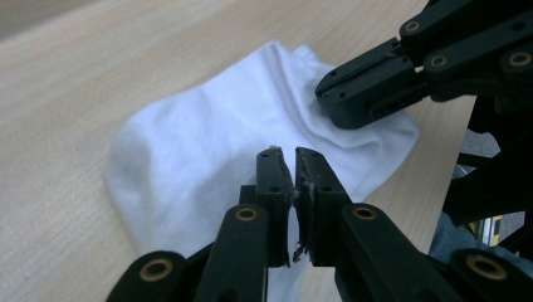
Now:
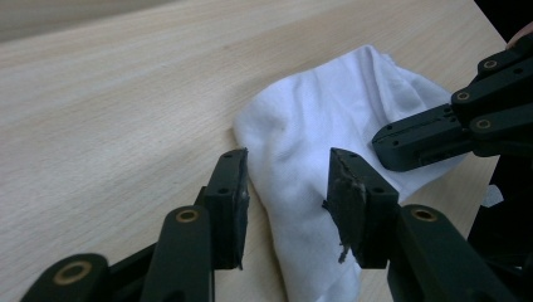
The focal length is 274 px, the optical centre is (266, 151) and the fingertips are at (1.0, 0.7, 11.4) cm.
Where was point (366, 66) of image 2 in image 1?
[275, 67]
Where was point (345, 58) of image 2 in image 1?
[246, 63]
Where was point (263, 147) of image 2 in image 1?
[140, 201]
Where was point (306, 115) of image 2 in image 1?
[187, 145]
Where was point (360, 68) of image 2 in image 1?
[269, 71]
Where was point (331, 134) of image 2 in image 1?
[230, 166]
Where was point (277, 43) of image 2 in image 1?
[168, 57]
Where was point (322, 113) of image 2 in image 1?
[214, 140]
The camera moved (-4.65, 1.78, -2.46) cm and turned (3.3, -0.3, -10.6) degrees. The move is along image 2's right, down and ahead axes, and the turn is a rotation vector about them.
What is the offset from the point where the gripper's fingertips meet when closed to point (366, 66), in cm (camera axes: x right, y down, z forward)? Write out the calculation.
Match in image 1: (275, 67)
Lens distortion: small
With the camera's turn undone = (275, 67) rotated by (-3.3, 0.3, 10.6) degrees = (290, 87)
Disparity in x = 290 − 366 = -76 px
Pixels from centre = 290 − 266 = 24 px
Depth = (focal length × move right − pixels from centre × move ahead) ÷ disparity = (274 × (-4.65) − 24 × (-2.46)) ÷ (-76) = (-1274.1 − (-59.04)) ÷ (-76) = -1215.06 ÷ (-76) = 16.0 cm
Right of the camera = (x − centre x) × depth ÷ focal length = (366 − 266) × 16.0 ÷ 274 = 5.8 cm
Down from the camera = (y − centre y) × depth ÷ focal length = (66 − 151) × 16.0 ÷ 274 = -5.0 cm
Offset = (right, down, depth) − fingertips = (5.8, -5.0, 16.0) − (1.0, 0.7, 11.4) = (4.8, -5.7, 4.6) cm
Would the fingertips close on that exact spot? no
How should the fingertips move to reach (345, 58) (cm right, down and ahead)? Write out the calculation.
Match in image 1: (246, 63)
Lens distortion: small
With the camera's turn undone = (246, 63) rotated by (-3.3, 0.3, 10.6) degrees = (263, 78)
Disparity in x = 263 − 345 = -82 px
Pixels from centre = 263 − 266 = -3 px
Depth = (focal length × move right − pixels from centre × move ahead) ÷ disparity = (274 × (-4.65) − (-3) × (-2.46)) ÷ (-82) = (-1274.1 − 7.38) ÷ (-82) = -1281.48 ÷ (-82) = 15.6 cm
Right of the camera = (x − centre x) × depth ÷ focal length = (345 − 266) × 15.6 ÷ 274 = 4.5 cm
Down from the camera = (y − centre y) × depth ÷ focal length = (58 − 151) × 15.6 ÷ 274 = -5.3 cm
Offset = (right, down, depth) − fingertips = (4.5, -5.3, 15.6) − (1.0, 0.7, 11.4) = (3.5, -6.0, 4.2) cm
Would the fingertips close on that exact spot? no
